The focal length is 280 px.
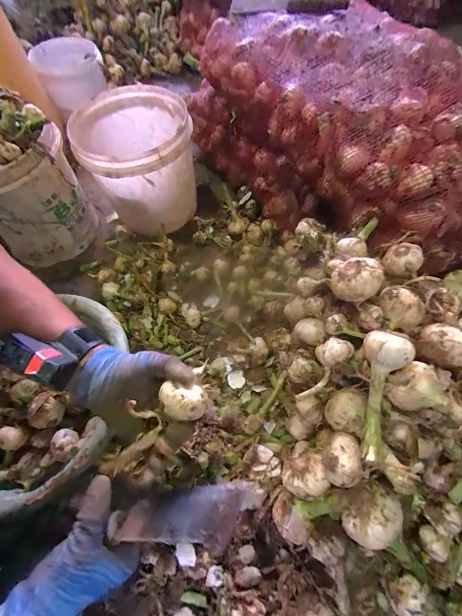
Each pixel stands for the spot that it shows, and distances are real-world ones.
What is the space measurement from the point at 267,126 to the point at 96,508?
2.138ft

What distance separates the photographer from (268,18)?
55.3 centimetres

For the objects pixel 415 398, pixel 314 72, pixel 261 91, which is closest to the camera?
pixel 415 398

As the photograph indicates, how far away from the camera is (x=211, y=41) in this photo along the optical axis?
0.635 meters

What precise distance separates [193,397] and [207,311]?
1.129 ft

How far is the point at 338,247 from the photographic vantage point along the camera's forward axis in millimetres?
417

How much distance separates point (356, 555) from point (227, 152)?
2.742 ft

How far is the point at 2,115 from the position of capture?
0.474 m

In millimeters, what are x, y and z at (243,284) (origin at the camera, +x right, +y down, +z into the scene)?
(27, -52, 619)

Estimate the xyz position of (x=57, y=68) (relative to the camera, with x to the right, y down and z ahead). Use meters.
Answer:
(-0.555, -0.768, 0.898)

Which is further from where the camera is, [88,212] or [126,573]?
[88,212]

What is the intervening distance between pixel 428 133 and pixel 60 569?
2.193 feet

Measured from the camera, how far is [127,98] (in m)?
0.645

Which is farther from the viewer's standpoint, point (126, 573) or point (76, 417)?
point (76, 417)

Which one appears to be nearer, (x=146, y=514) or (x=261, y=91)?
(x=146, y=514)

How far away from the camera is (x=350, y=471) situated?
12.42 inches

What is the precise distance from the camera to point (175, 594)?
15.60 inches

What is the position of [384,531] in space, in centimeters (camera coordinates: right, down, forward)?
(16.3, 23.7, 29.1)

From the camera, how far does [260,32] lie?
55.8cm

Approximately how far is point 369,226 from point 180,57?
4.202 ft

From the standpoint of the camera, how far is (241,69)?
54.5 centimetres

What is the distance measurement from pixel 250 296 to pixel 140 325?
24.6 cm

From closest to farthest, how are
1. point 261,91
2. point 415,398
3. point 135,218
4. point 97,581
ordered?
1. point 97,581
2. point 415,398
3. point 261,91
4. point 135,218
